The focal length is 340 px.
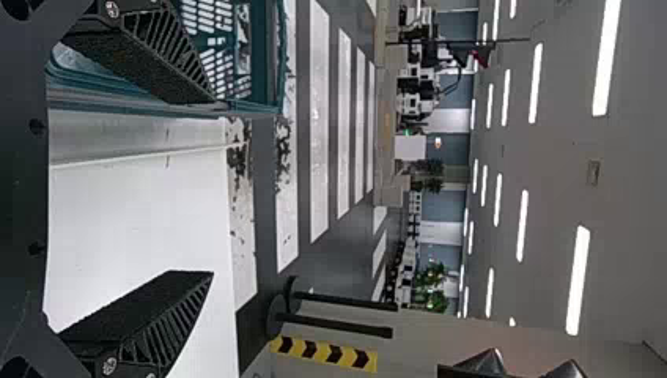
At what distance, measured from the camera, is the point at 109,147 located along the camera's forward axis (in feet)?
1.25

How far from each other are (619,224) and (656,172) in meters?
0.62

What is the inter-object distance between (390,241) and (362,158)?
500.8 centimetres

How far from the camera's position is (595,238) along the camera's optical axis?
3.34m

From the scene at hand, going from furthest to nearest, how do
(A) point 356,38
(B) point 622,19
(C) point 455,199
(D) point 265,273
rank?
(C) point 455,199
(A) point 356,38
(B) point 622,19
(D) point 265,273

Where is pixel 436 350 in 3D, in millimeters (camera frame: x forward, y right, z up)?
(2463, 746, -1184)

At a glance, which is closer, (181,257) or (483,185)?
(181,257)

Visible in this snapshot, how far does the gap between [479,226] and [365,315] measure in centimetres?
865.1

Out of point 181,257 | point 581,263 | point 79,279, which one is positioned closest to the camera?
point 79,279

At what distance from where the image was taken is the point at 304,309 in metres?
3.04

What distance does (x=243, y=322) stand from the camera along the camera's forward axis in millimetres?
2145

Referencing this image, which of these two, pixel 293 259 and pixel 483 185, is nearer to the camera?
pixel 293 259

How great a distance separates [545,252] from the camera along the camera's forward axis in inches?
186.62

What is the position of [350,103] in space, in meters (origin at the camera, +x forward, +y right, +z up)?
(4.474, 0.214, 1.104)

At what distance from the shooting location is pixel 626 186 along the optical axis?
2.86 m

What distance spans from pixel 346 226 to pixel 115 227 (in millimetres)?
4290

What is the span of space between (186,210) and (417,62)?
897.0cm

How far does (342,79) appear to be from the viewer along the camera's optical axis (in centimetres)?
407.8

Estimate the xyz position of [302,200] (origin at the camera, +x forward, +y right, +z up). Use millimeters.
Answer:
(3036, -274, -119)

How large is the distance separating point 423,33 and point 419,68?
84.5 centimetres

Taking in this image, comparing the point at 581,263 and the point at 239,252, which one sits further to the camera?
the point at 581,263

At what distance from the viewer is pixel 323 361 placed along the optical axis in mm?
2420

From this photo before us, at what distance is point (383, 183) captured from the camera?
6875mm
